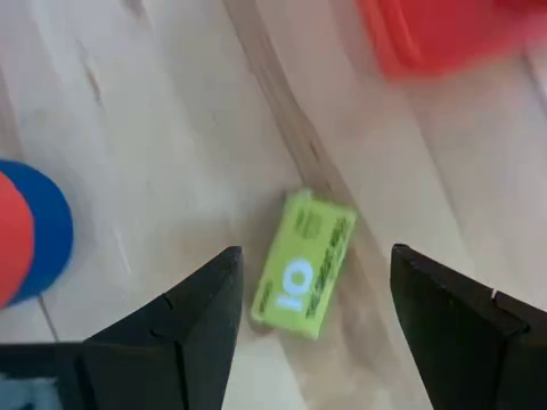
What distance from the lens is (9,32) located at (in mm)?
159

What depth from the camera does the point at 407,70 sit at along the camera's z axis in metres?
0.153

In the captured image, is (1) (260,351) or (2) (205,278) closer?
(2) (205,278)

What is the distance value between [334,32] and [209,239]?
0.334 feet

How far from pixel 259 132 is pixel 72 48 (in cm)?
8.6

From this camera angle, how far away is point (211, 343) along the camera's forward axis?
74 millimetres

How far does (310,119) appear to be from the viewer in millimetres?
155

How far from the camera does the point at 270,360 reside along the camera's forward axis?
158 mm

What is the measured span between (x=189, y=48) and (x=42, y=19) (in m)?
0.063

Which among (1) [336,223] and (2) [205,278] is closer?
(2) [205,278]

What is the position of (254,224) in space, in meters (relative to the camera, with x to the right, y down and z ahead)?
(-0.008, 0.008, 0.157)

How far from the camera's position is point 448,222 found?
0.506 ft

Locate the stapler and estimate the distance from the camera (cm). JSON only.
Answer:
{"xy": [304, 265], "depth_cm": 13.8}

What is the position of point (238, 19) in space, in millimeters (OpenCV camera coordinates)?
(-14, -78, 156)

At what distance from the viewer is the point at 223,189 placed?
0.514ft

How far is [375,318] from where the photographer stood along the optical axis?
15.6 cm

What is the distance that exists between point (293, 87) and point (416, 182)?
66 millimetres
